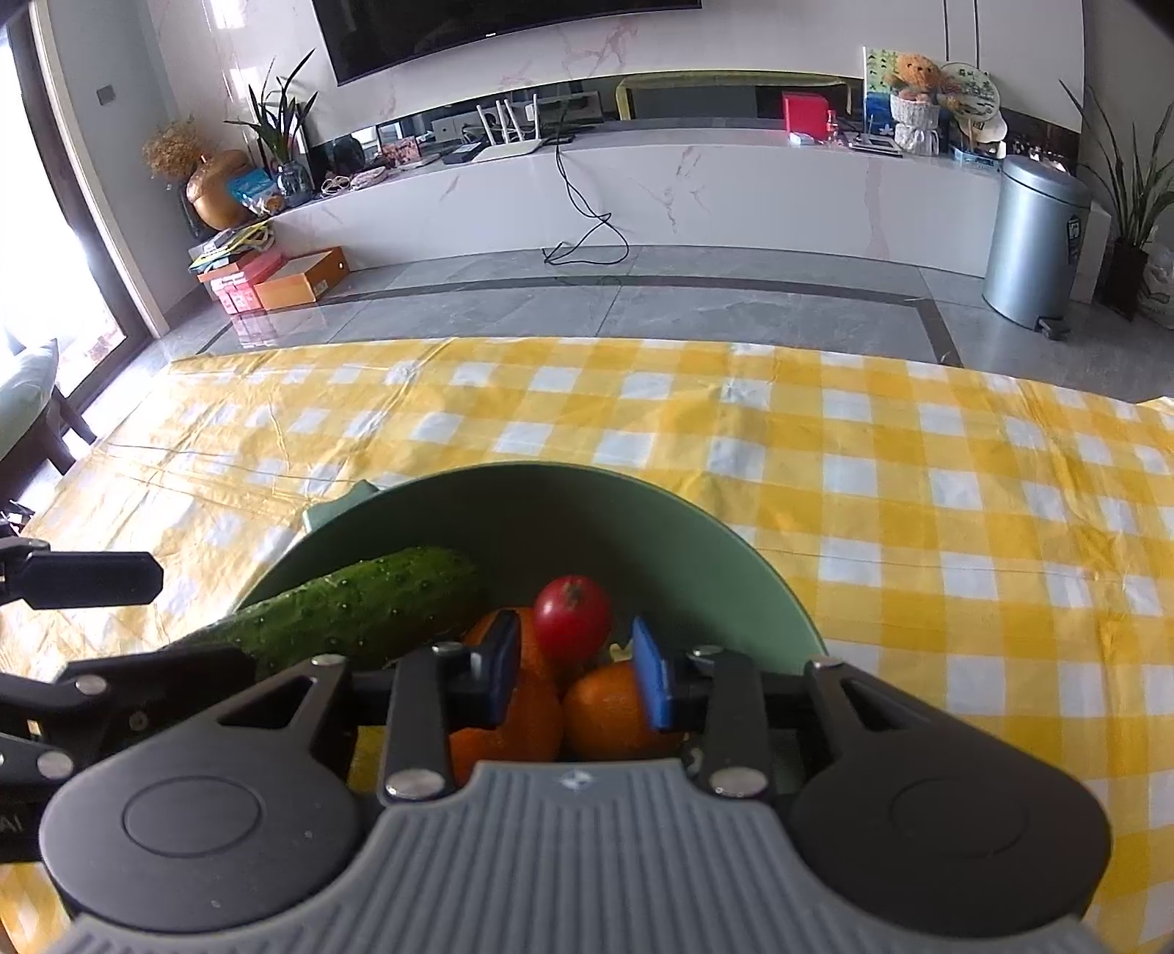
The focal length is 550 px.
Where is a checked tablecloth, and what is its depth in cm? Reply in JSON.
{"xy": [918, 514], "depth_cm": 23.5}
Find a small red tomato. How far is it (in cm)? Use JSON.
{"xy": [573, 621], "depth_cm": 14.3}
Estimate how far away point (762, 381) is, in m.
0.32
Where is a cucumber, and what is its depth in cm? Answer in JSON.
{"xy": [360, 606], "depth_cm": 16.1}
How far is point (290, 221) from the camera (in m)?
1.64
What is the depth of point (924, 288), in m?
1.11
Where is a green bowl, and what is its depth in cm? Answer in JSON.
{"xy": [551, 474], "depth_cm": 18.3}
